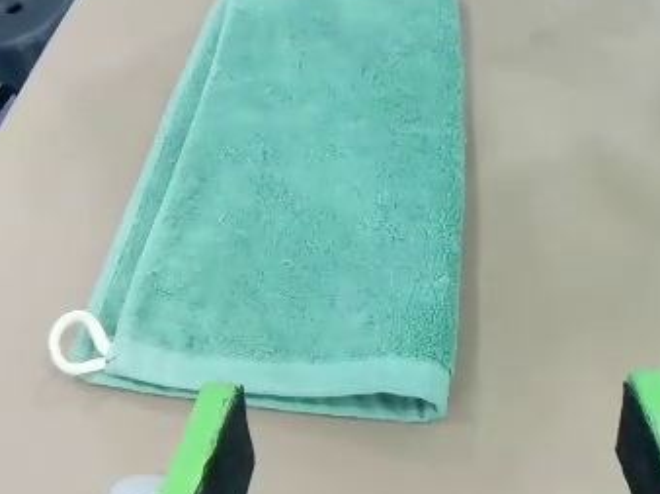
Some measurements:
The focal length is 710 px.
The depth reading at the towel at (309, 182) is 15.6 in.
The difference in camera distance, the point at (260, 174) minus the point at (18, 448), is 3.8 in.
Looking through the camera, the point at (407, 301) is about 13.9 in away.
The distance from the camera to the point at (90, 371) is 12.9 in.
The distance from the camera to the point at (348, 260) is 14.4 in.
